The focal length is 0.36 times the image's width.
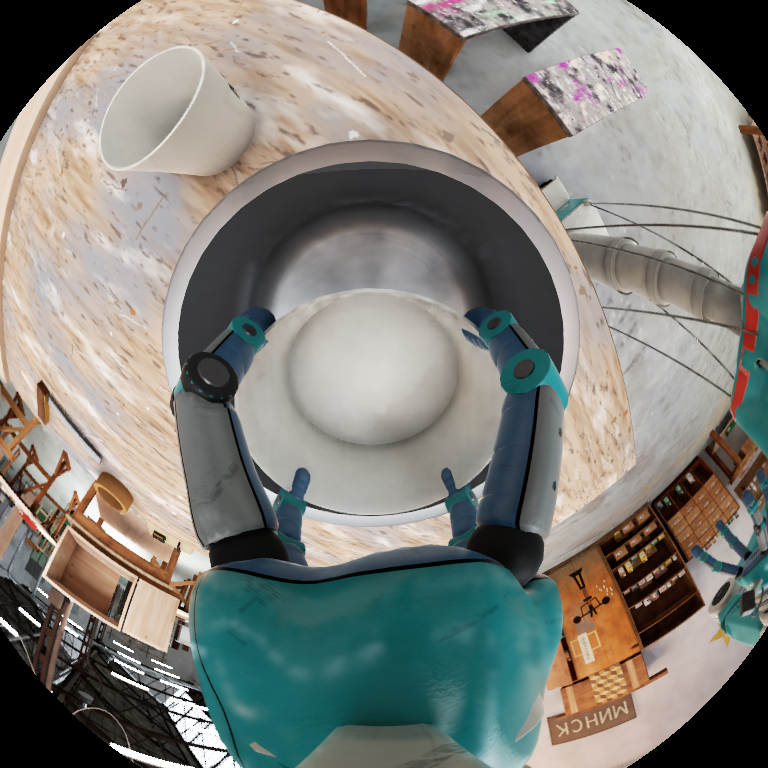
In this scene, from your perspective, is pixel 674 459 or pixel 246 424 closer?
pixel 246 424

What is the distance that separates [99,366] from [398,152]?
433mm

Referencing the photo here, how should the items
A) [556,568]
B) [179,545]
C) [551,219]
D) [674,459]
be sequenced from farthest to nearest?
[556,568] → [674,459] → [179,545] → [551,219]

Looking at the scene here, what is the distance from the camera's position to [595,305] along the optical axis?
0.756 ft

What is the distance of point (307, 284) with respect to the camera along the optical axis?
213 mm

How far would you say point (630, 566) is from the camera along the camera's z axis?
7.194 ft

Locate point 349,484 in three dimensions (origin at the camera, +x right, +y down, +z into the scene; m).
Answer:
(-0.020, 0.059, 0.153)

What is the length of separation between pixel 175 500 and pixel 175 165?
515mm

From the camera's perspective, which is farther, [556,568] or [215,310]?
[556,568]

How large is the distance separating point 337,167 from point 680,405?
3.32 metres

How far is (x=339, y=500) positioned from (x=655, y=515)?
16.608ft

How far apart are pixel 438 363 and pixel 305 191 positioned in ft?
0.38

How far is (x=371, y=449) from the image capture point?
175 millimetres

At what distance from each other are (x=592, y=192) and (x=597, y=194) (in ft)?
0.12

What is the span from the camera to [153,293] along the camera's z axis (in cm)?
20.0

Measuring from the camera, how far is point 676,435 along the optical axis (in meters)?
1.80

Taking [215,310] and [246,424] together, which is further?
[215,310]

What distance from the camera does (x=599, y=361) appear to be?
0.874 ft

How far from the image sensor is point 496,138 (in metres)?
0.15

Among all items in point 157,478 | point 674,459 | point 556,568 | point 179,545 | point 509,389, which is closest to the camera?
point 509,389

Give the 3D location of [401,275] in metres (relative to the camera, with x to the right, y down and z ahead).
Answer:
(0.014, -0.090, 0.214)

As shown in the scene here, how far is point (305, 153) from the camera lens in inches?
2.98

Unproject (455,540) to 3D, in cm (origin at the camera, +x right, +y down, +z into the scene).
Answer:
(3.3, 7.1, 10.8)
